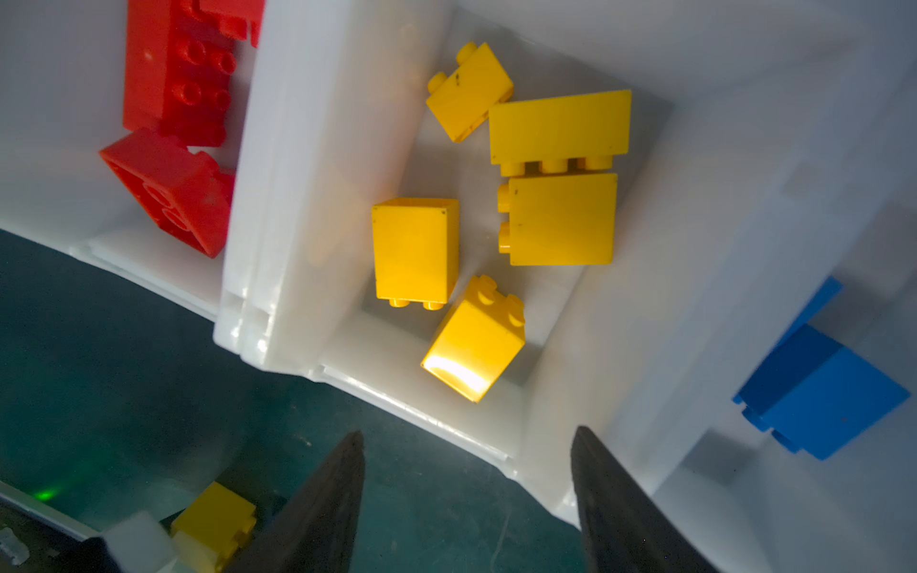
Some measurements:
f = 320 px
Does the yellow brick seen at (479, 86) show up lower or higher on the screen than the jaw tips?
higher
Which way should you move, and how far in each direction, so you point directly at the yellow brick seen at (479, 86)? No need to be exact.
right 1 centimeter, up 9 centimeters
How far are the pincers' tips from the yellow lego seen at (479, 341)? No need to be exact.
5 centimeters
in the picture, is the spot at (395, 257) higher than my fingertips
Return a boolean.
true
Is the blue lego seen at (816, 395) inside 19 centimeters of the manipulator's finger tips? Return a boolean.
true
